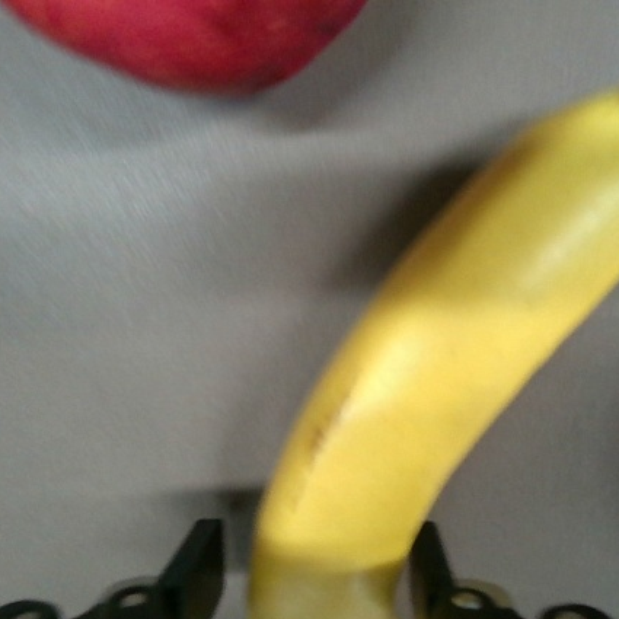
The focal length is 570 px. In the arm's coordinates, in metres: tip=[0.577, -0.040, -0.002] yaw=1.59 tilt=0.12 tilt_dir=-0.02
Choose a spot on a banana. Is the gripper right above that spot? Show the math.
Banana: at (462, 351)
Going straight down, the gripper lands at: (314, 569)
Gap right in the picture ≈ 0.034 m
Gap up in the picture ≈ 0.072 m
Picture right, in the arm's axes = (cos(yaw), sin(yaw)) = (cos(1.59), sin(1.59)) = (-0.019, 1.000)
Picture up, in the arm's axes = (-sin(yaw), cos(yaw)) = (-1.000, -0.019)
Move = gap right × picture right + gap up × picture up = 0.034 × (-0.019, 1.000) + 0.072 × (-1.000, -0.019) = (-0.073, 0.033) m
New position = tip + move = (0.577, -0.040) + (-0.073, 0.033) = (0.504, -0.007) m
Length of the move = √((-0.073)² + 0.033²) = 0.080 m
Lined up (within 0.02 m)? 0.080 ≥ 0.02, so no
